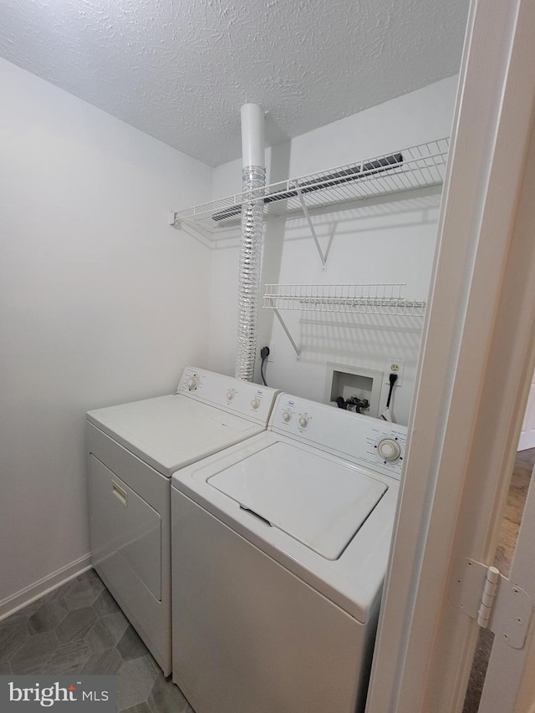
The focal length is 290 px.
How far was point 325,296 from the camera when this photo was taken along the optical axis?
5.24 ft

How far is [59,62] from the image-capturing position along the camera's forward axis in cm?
122

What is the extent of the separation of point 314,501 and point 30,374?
4.72ft

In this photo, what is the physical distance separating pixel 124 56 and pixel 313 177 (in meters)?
0.90

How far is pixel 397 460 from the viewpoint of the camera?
1.08 meters

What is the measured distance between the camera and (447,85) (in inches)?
47.0

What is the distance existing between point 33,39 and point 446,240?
5.58 feet

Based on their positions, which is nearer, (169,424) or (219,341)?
(169,424)

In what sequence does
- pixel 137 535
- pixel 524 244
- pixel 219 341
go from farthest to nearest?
pixel 219 341 → pixel 137 535 → pixel 524 244

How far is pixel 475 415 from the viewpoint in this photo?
434 millimetres

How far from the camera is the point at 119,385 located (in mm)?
1734

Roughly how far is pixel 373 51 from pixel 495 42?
3.36 feet

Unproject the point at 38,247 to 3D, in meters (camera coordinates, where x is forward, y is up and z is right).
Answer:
(1.37, 0.52, -1.08)

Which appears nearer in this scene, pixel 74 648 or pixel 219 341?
pixel 74 648

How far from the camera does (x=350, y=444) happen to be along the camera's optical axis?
1198 mm

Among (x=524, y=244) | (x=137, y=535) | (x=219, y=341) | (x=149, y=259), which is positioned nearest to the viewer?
(x=524, y=244)

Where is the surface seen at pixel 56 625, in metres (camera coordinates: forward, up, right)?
(1.39, -1.29, -1.01)

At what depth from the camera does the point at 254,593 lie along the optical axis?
0.81 metres

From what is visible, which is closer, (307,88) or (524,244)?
(524,244)

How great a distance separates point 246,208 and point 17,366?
1.38m

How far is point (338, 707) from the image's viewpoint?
26.7 inches

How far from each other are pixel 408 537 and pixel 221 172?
7.40 feet

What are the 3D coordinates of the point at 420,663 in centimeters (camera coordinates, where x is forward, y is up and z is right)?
(52, -54, 27)
